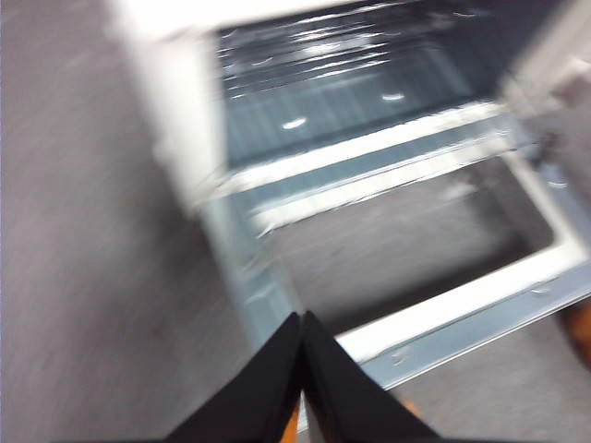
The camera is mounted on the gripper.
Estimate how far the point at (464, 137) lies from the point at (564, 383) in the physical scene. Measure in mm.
My estimate is 217 millimetres.
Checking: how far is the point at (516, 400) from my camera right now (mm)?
Estimated at 321 millimetres.
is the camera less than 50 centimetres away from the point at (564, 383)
Yep.
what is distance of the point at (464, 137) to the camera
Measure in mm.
Somewhere near 374 millimetres.
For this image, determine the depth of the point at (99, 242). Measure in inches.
The depth is 12.7 inches.
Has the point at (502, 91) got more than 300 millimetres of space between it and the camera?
Yep.
